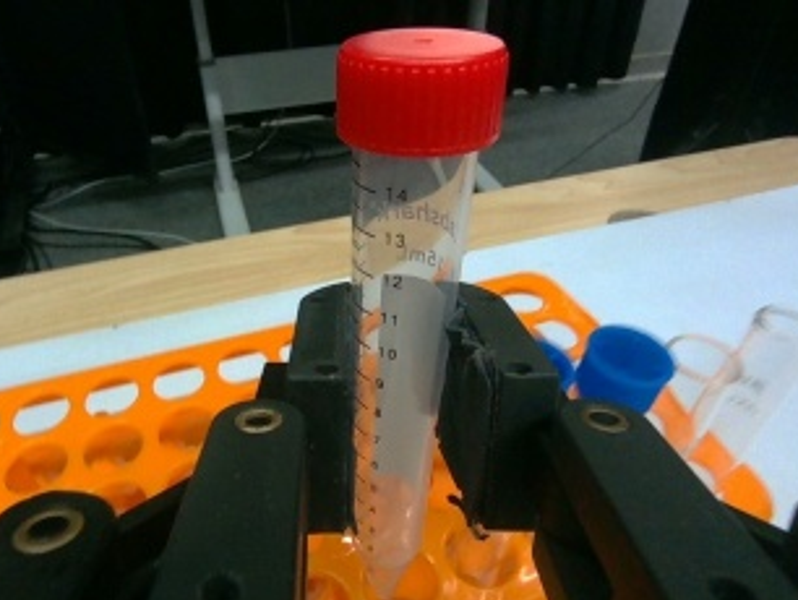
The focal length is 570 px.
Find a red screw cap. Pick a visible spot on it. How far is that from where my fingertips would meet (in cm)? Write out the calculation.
Where the fingertips would meet: pixel (392, 351), depth ≈ 11.4 cm
Red screw cap: pixel (418, 74), depth ≈ 5.5 cm
Forward = object depth - fingertip depth = 5.5 - 11.4 = -5.9 cm
Right of the fingertips ≈ -0.2 cm
Down from the fingertips ≈ -3.1 cm
Total distance = √(forward² + right² + down²) = √((-5.9)² + (-0.2)² + (-3.1)²) = 6.7 cm
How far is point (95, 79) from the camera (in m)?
1.42
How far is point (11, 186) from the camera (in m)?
1.51
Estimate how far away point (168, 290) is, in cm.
34.6
